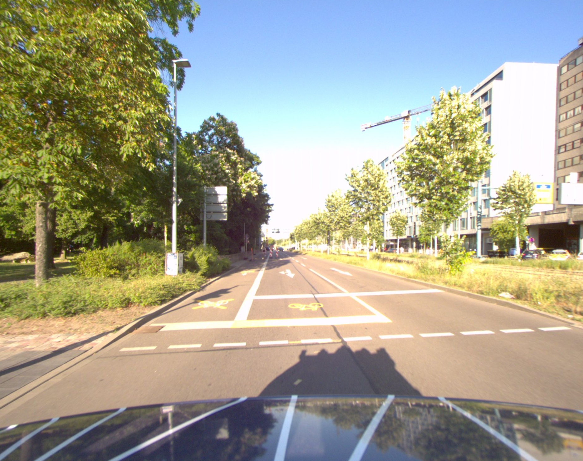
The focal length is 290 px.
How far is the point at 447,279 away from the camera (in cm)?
1104

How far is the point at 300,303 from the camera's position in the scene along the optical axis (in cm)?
830

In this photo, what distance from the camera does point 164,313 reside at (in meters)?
7.05

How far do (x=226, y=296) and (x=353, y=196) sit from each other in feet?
49.1

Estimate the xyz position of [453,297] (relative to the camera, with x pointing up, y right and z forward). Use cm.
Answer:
(-202, 485, 836)

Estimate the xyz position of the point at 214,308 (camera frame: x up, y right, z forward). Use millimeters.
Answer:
(-2155, -2108, 7724)

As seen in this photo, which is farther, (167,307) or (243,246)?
(243,246)

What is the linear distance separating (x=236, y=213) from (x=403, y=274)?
21.5 m

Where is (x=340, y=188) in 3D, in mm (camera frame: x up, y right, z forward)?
(4482, 5337, 31438)

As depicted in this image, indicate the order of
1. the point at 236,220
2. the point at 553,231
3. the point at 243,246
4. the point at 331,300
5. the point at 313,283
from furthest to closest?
the point at 553,231 > the point at 243,246 > the point at 236,220 > the point at 313,283 > the point at 331,300

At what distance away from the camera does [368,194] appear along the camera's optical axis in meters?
21.0

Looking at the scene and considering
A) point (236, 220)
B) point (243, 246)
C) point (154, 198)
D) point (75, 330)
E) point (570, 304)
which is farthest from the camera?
point (243, 246)

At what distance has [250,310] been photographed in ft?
24.7

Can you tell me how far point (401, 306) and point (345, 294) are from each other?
7.92 ft

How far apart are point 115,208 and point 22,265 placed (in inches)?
353

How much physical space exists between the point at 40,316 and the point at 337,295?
7.58 metres

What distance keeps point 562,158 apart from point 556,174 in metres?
2.82

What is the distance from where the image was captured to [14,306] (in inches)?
244

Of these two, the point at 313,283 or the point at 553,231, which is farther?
the point at 553,231

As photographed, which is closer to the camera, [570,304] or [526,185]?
[570,304]

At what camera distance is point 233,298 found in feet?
30.1

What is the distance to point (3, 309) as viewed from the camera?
19.9ft

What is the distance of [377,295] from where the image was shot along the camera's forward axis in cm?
924
